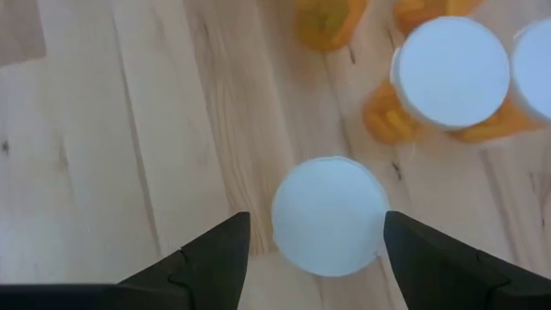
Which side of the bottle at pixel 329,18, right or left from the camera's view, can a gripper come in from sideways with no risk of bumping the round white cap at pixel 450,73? left
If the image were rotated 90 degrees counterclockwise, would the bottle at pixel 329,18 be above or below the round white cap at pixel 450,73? below
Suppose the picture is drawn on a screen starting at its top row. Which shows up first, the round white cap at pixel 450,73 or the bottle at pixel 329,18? the bottle
